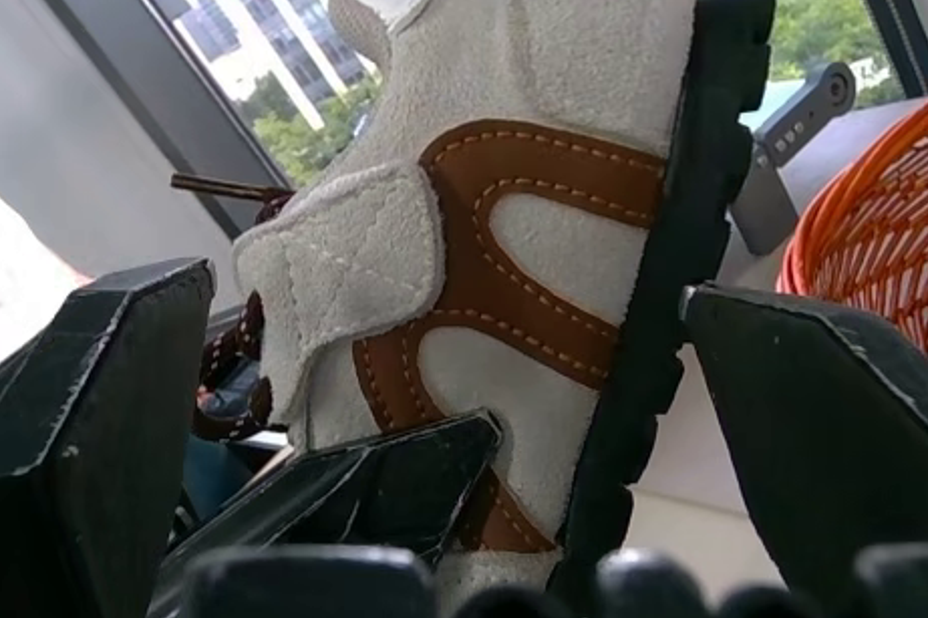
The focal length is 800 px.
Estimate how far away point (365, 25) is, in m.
0.136
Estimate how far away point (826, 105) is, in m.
0.597
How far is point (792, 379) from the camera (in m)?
0.083
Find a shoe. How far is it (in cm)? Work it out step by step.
Location: (496, 254)
Edges: (309, 188), (677, 315)
Apparent size = √((677 − 309)² + (315 − 188)²) = 389 px
True size ≈ 6.0 cm
Depth = focal length × true size ÷ apparent size = 800 × 6.0 ÷ 389 = 12.3 cm
